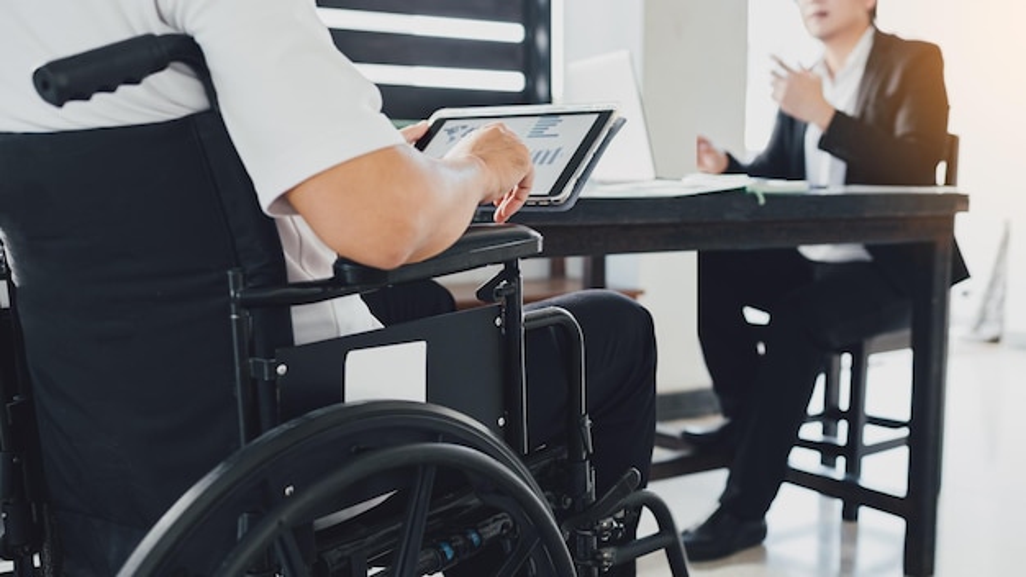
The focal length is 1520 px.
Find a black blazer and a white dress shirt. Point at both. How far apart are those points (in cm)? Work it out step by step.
Black blazer: at (877, 133), depth: about 284.8 cm
White dress shirt: at (823, 159), depth: about 309.8 cm
Gap across the image: about 5.8 cm
Depth gap = 309.8 - 284.8 = 25.0 cm
Straight-line distance = sqrt(gap across the image^2 + depth gap^2) = sqrt(5.8^2 + 25.0^2) = 25.7 cm
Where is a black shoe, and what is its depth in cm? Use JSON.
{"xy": [721, 536], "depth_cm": 263.4}
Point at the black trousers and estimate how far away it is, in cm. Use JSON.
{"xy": [780, 348], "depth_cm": 262.6}
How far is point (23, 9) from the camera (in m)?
1.57
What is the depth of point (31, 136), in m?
1.59
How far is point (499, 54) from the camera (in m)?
4.06
